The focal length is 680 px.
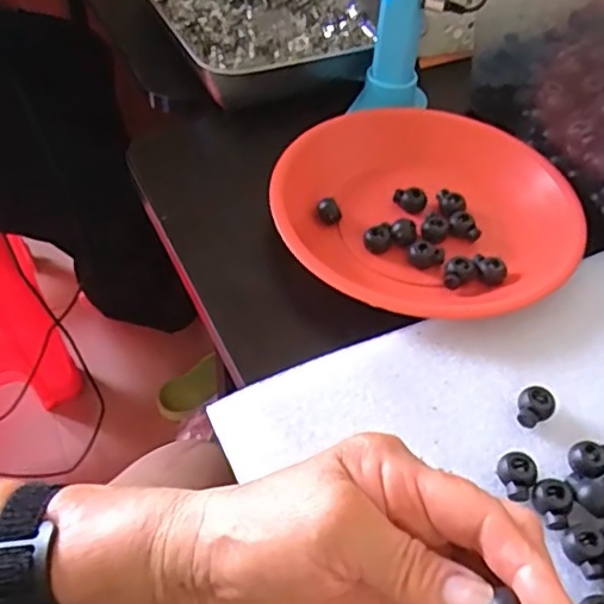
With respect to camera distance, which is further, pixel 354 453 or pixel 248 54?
pixel 248 54

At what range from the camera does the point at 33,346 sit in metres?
1.067

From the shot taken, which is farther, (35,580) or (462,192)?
(462,192)

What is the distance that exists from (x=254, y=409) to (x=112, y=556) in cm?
10.0

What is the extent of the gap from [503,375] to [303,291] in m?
0.319

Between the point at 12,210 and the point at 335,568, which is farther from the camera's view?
the point at 12,210

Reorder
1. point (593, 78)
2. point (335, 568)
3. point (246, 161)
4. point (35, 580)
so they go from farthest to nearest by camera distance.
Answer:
point (246, 161)
point (593, 78)
point (35, 580)
point (335, 568)

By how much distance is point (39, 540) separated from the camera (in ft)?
0.922

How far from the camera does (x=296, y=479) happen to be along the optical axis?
0.854ft

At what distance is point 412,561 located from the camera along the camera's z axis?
24.2 centimetres

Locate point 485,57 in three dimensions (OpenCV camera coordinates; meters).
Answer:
(0.145, -0.193, 0.538)

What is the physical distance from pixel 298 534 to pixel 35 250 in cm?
130.5

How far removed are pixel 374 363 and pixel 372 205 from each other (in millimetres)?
144

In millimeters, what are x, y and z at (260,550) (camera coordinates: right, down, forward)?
(-15, 90, 246)

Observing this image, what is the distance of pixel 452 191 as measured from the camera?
0.462 m

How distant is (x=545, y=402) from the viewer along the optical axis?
0.347 m

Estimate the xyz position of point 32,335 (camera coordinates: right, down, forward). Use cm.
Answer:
(-42.1, 5.2, 105.5)

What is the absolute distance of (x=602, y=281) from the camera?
412 millimetres

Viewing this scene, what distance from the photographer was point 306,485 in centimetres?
25.5

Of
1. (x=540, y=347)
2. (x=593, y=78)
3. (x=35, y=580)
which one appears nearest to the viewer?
(x=35, y=580)

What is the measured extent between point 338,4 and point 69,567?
549mm

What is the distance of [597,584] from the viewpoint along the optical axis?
0.295 meters
